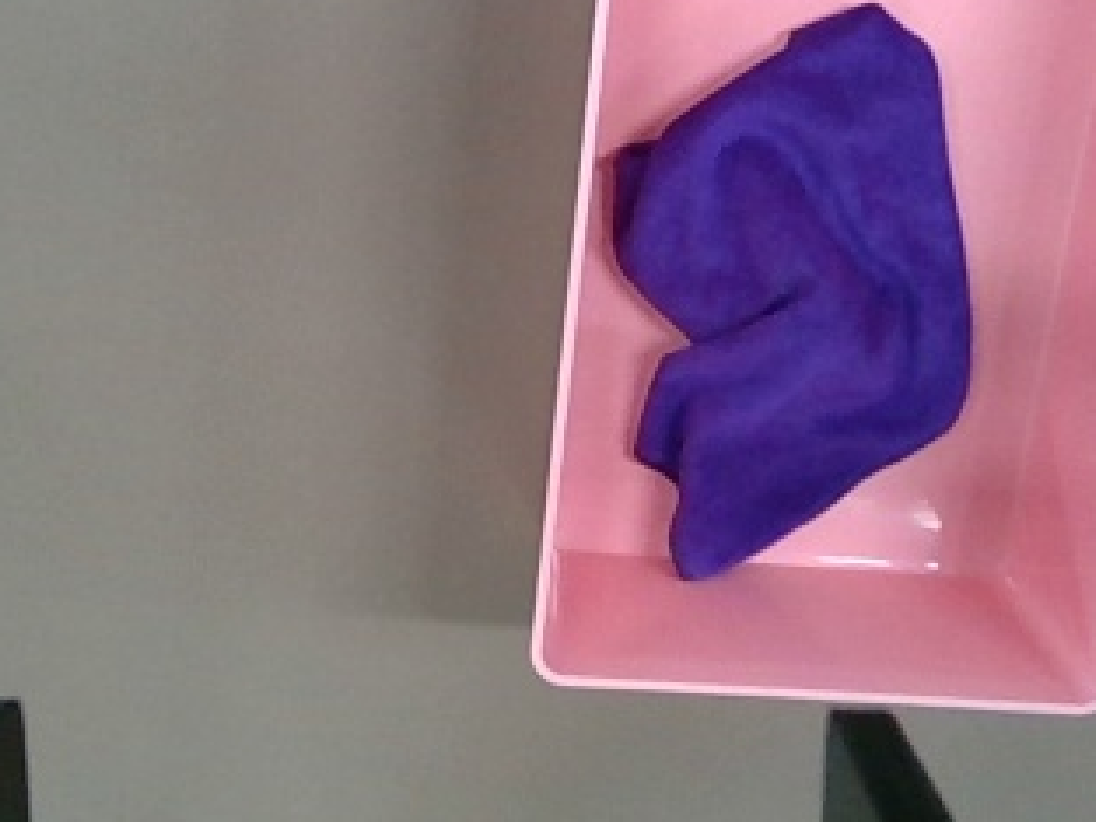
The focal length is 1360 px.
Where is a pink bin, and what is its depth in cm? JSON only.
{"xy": [908, 641], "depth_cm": 58.0}
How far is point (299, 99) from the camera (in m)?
0.577
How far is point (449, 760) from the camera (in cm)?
65.6
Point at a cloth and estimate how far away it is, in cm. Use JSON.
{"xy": [800, 288], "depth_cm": 56.5}
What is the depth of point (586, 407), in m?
0.611
